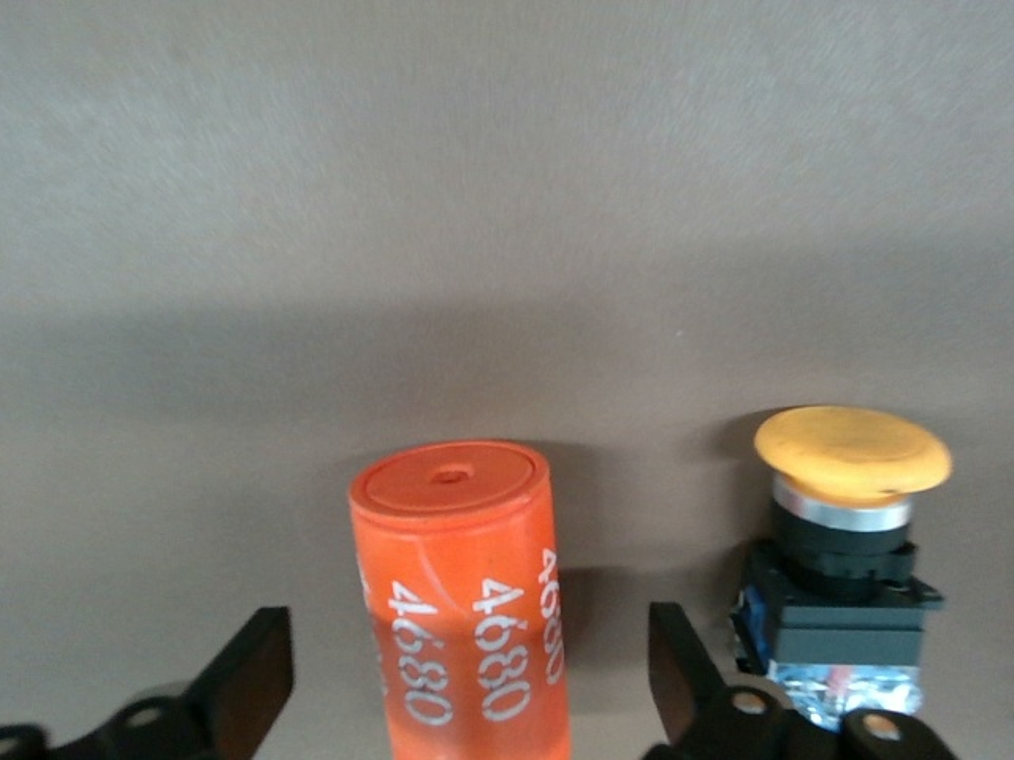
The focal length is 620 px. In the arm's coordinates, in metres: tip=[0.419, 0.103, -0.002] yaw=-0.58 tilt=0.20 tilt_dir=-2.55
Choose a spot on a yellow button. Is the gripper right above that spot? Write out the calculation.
Yellow button: at (846, 455)
Where the gripper would land: (473, 618)
Error right in the picture ≈ 0.083 m
Error up in the picture ≈ 0.054 m
Picture right, in the arm's axes = (cos(yaw), sin(yaw)) = (cos(-0.58), sin(-0.58)) = (0.836, -0.548)
Picture up, in the arm's axes = (-sin(yaw), cos(yaw)) = (0.548, 0.836)
Move = error right × picture right + error up × picture up = 0.083 × (0.836, -0.548) + 0.054 × (0.548, 0.836) = (0.099, 0.000) m
Goal = tip + move = (0.419, 0.103) + (0.099, 0.000) = (0.518, 0.103) m
Distance to move = √(0.099² + 0.000²) = 0.099 m
Lined up (within 0.02 m)? 0.099 ≥ 0.02, so no
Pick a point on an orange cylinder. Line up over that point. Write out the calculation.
Orange cylinder: at (452, 518)
Where the gripper would land: (473, 618)
Error right in the picture ≈ 0.002 m
Error up in the picture ≈ 0.047 m
Picture right, in the arm's axes = (cos(yaw), sin(yaw)) = (cos(-0.58), sin(-0.58)) = (0.836, -0.548)
Picture up, in the arm's axes = (-sin(yaw), cos(yaw)) = (0.548, 0.836)
Move = error right × picture right + error up × picture up = 0.002 × (0.836, -0.548) + 0.047 × (0.548, 0.836) = (0.027, 0.038) m
Goal = tip + move = (0.419, 0.103) + (0.027, 0.038) = (0.446, 0.141) m
Distance to move = √(0.027² + 0.038²) = 0.047 m
Lined up before the move (within 0.02 m)? 0.047 ≥ 0.02, so no
